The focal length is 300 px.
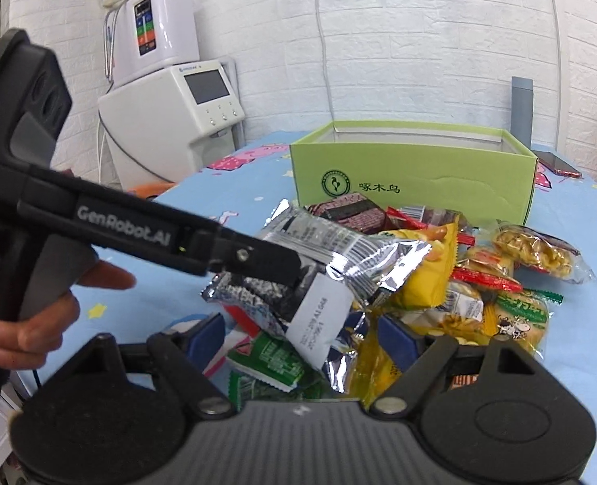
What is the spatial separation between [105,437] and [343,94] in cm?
86.9

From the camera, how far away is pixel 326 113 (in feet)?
2.665

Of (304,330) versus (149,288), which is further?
(149,288)

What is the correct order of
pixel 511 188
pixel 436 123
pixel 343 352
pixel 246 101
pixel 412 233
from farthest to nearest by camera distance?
pixel 246 101 → pixel 436 123 → pixel 511 188 → pixel 412 233 → pixel 343 352

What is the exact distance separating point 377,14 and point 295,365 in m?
0.828

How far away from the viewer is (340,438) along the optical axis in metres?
0.044

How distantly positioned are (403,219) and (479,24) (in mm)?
707

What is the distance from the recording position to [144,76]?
69.9cm

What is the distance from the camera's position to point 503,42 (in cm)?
50.3

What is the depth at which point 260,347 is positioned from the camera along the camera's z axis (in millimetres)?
168

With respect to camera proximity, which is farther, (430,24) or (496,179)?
(430,24)

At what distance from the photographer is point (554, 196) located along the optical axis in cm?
33.8

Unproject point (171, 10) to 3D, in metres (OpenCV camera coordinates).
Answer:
(-0.360, -0.653, 0.599)

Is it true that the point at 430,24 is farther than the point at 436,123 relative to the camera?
Yes

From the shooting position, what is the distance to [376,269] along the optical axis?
0.142 m

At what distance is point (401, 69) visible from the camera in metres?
0.665

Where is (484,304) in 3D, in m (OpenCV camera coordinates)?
(0.126, 0.042, 0.172)

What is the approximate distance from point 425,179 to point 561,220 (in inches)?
8.57

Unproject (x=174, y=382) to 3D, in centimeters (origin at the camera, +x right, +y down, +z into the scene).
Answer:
(-2.9, 3.3, 6.1)

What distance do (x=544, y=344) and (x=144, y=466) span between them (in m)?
0.242

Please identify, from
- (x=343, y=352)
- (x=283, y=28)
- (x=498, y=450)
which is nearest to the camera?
(x=498, y=450)

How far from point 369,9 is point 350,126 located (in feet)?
1.540

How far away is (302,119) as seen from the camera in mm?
850
